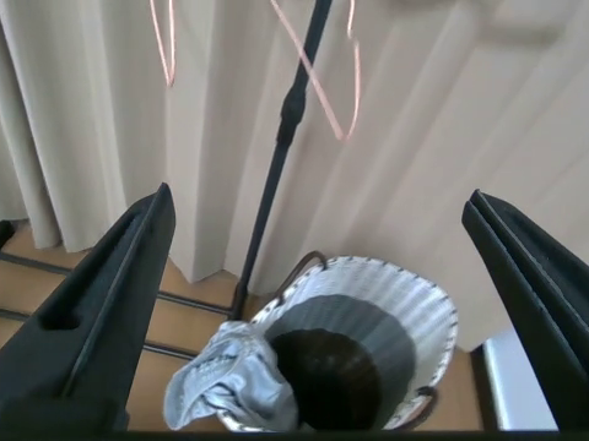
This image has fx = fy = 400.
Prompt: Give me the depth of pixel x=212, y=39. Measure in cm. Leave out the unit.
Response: 73.9

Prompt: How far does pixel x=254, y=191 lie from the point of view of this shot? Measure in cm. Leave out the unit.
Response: 102.6

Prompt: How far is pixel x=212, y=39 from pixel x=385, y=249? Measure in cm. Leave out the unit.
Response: 66.5

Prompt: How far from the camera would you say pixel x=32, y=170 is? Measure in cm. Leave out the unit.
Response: 99.5

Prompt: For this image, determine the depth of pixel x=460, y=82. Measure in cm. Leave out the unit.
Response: 76.4

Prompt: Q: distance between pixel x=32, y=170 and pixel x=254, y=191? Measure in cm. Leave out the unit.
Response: 55.7

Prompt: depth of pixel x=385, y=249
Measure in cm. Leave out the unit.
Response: 107.9

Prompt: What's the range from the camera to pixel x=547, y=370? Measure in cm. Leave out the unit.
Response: 13.3

